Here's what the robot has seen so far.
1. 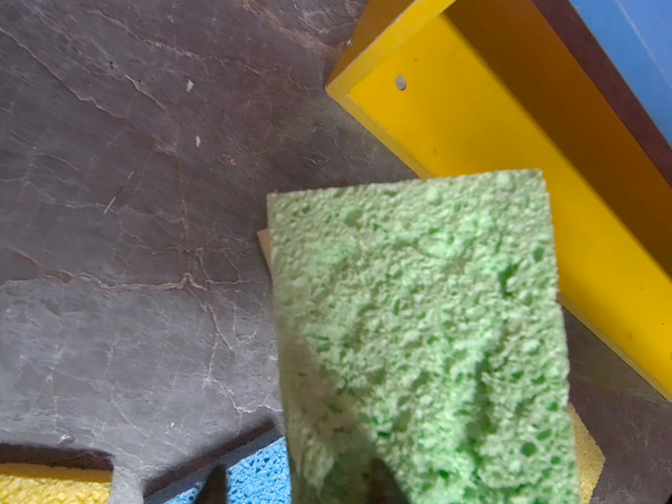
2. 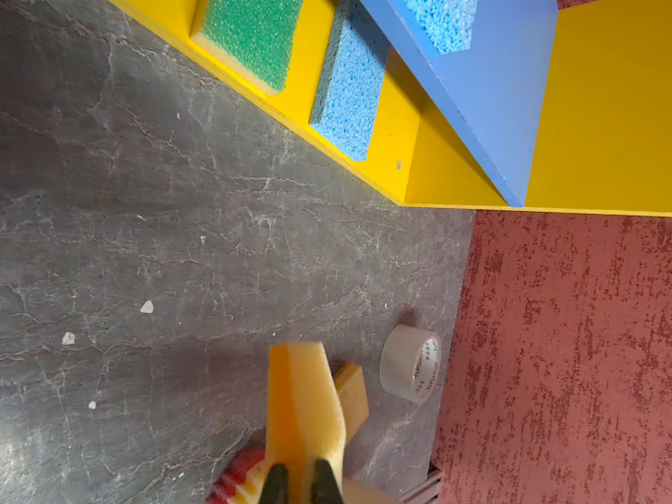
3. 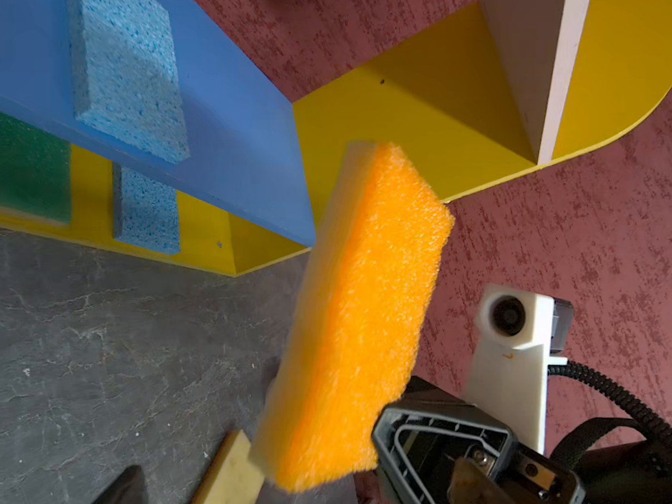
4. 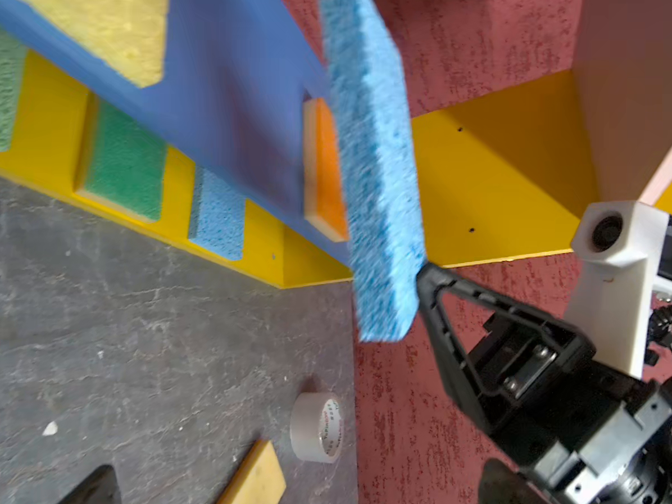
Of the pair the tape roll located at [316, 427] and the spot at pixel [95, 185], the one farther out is the tape roll located at [316, 427].
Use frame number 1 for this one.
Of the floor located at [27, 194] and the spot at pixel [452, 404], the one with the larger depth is the floor located at [27, 194].
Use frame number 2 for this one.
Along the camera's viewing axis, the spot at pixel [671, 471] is 58.1 cm out.
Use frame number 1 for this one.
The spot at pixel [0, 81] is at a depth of 16.4 cm.
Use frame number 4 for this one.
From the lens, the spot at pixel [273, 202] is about 29.7 cm away.
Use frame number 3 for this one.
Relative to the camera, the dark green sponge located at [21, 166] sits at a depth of 27.5 cm.
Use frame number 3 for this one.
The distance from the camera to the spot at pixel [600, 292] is 67.9 cm.
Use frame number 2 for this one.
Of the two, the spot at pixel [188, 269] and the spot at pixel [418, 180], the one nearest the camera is the spot at pixel [188, 269].
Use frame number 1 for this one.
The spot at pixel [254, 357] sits 21.6 cm from the camera.
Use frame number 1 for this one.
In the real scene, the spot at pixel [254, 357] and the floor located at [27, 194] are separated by 13.7 cm, point to point.
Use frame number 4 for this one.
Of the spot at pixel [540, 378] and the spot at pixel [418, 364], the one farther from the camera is the spot at pixel [418, 364].
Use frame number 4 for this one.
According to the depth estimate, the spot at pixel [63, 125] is 27.8 cm from the camera.
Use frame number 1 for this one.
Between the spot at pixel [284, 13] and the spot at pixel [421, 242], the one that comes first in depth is the spot at pixel [421, 242].
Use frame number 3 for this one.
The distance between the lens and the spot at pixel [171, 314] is 41.6 cm.
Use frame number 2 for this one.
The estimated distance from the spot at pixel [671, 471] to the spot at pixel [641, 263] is 28.3 cm.
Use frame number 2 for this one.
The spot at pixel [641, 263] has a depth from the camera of 64.8 cm.
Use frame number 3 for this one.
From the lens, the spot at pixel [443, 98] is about 45.4 cm away.
